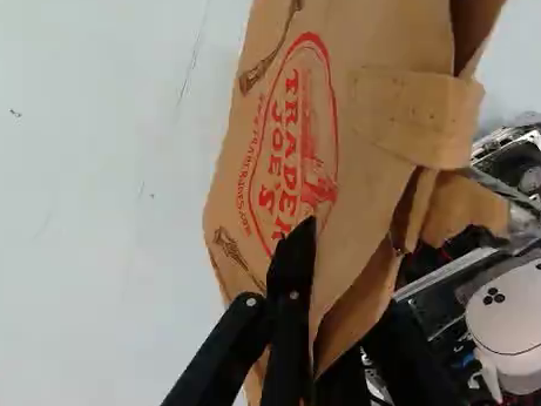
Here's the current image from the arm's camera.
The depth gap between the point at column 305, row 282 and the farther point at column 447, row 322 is 257 millimetres.
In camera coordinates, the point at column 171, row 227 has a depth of 745 millimetres.
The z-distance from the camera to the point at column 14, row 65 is 578 millimetres.
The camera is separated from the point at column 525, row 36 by 479 millimetres.
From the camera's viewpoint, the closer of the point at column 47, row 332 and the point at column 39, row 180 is the point at column 39, row 180.
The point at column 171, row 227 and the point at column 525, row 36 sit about 907 millimetres from each other.
